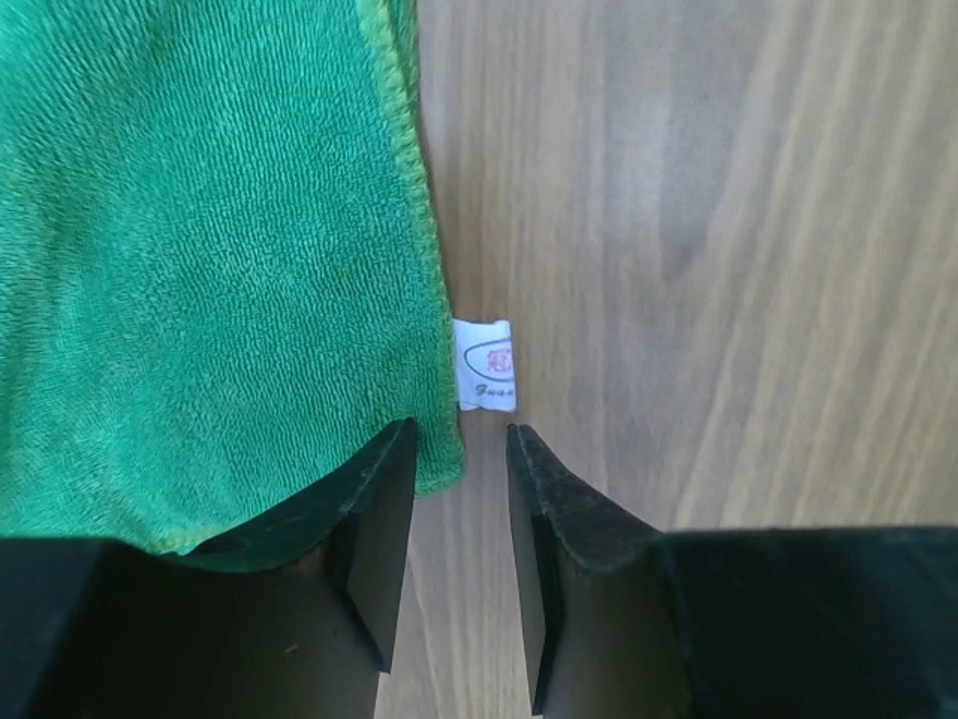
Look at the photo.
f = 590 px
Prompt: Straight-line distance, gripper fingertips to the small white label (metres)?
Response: 0.019

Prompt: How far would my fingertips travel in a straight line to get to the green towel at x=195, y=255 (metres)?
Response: 0.076

